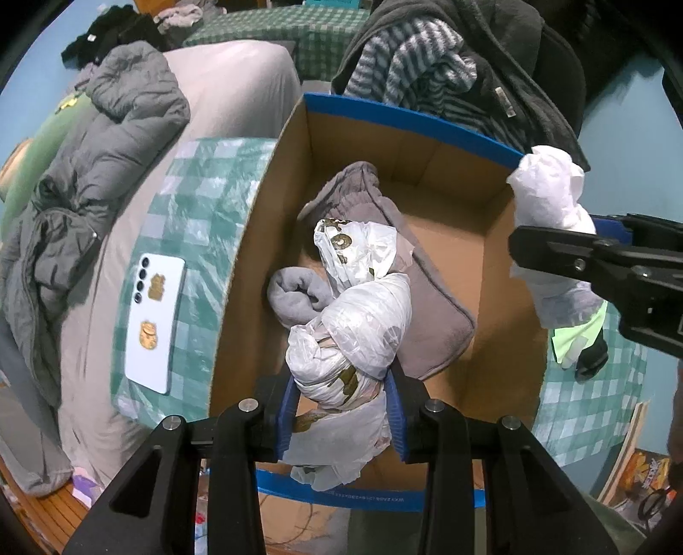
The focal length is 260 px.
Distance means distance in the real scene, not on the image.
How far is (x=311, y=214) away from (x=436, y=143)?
131 millimetres

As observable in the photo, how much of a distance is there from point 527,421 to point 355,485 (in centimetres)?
13.9

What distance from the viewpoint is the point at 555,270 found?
0.257 ft

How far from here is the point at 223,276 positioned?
0.850 feet

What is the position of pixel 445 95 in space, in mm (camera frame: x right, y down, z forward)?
(183, -335, 338)

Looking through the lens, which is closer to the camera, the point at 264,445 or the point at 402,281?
the point at 264,445

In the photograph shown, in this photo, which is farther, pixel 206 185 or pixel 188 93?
pixel 188 93

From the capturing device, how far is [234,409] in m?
0.07

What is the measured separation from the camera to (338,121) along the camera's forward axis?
0.20 m

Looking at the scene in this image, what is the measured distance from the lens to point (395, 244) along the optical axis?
111 millimetres

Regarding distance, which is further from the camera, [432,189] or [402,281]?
[432,189]

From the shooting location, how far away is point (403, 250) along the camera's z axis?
112 millimetres

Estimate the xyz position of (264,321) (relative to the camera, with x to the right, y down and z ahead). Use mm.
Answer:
(-68, 30, 225)

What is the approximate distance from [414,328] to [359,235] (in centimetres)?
13.6

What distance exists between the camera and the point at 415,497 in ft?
0.46

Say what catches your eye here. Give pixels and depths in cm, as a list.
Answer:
- shared cardboard box (273,222): 20.3 cm
- patterned bag (354,325): 8.9 cm

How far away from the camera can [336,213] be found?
21.4 cm

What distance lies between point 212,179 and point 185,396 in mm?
258
